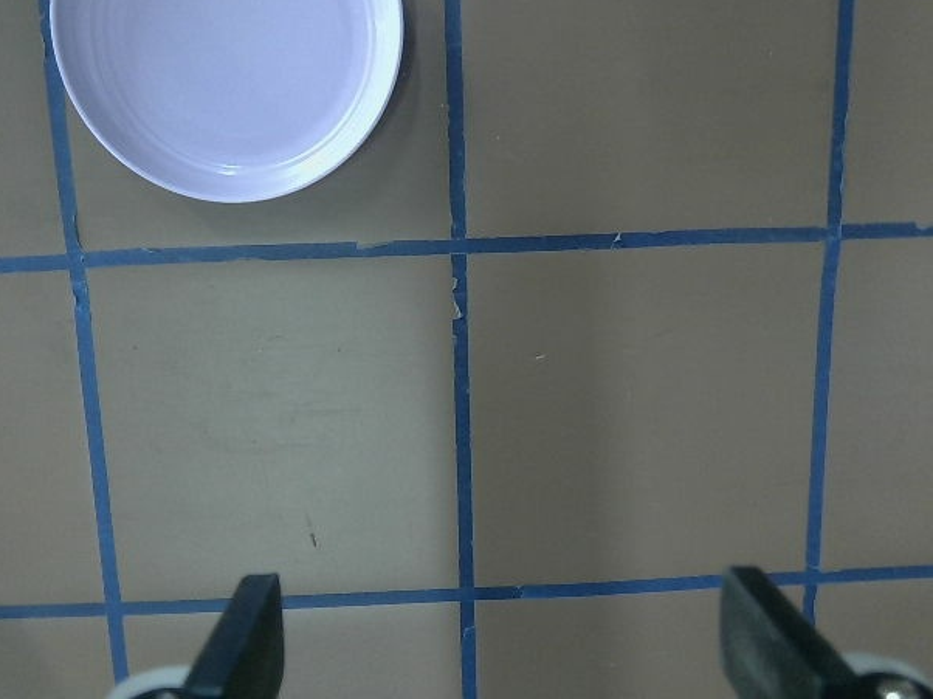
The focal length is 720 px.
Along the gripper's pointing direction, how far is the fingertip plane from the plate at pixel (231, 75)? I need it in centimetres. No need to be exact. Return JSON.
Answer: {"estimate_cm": 30}
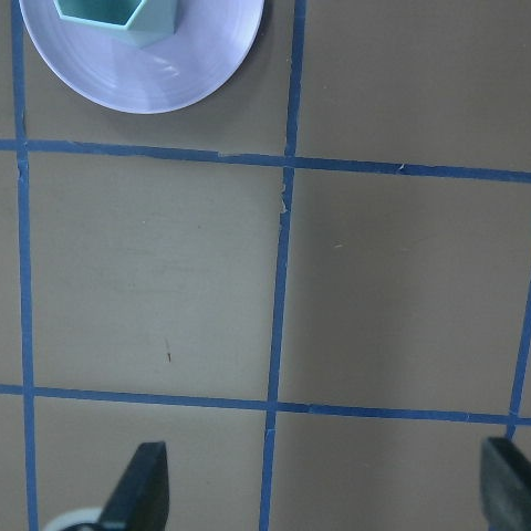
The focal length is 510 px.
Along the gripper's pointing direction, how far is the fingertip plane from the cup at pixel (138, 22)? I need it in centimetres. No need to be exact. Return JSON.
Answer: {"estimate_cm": 22}
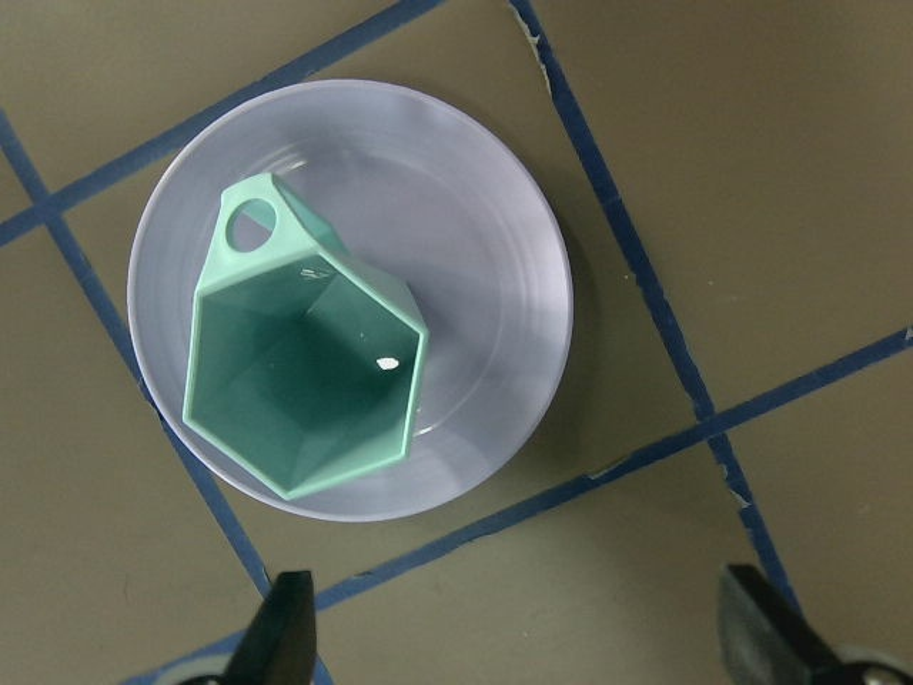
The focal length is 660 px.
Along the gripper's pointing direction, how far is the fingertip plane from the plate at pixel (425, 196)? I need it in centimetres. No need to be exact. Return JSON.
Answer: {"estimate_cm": 16}
